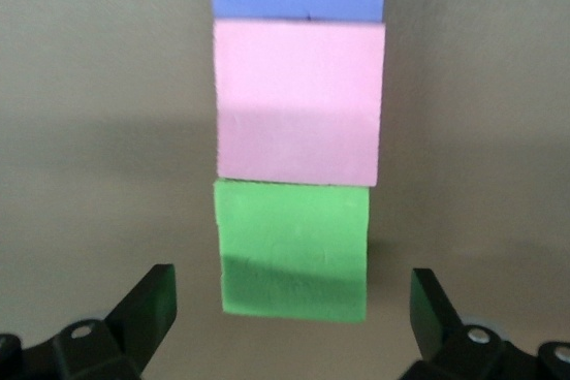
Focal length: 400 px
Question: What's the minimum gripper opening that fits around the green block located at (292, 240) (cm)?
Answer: 5.8cm

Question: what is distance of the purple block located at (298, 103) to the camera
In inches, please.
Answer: 5.6in

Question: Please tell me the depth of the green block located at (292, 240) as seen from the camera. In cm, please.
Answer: 15.4cm

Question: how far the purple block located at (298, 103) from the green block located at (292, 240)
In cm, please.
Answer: 5.3cm

